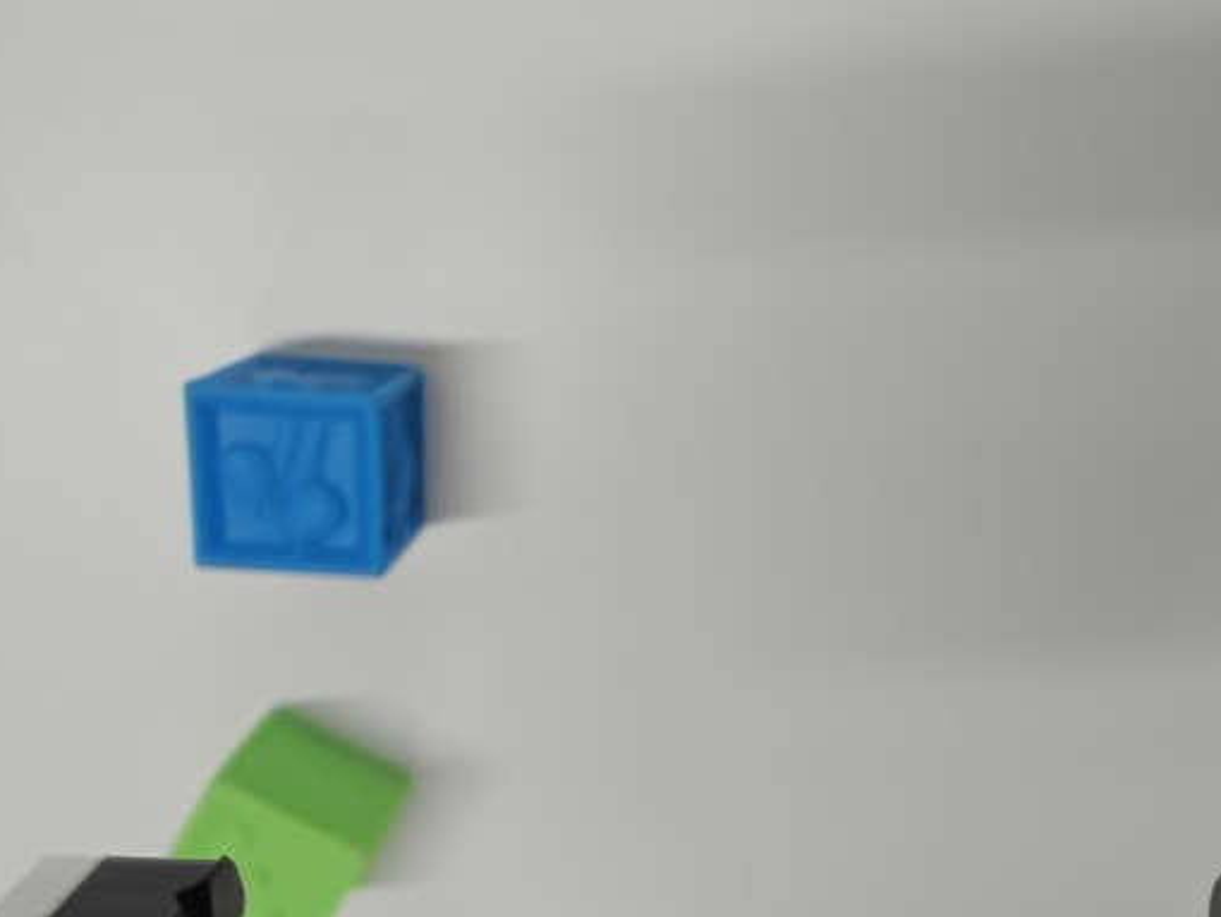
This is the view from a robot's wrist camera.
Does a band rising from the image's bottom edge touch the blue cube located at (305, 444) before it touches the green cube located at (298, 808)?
No
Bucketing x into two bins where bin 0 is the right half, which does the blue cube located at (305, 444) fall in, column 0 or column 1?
Column 1
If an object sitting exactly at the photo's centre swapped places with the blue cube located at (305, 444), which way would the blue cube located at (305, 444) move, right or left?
Right
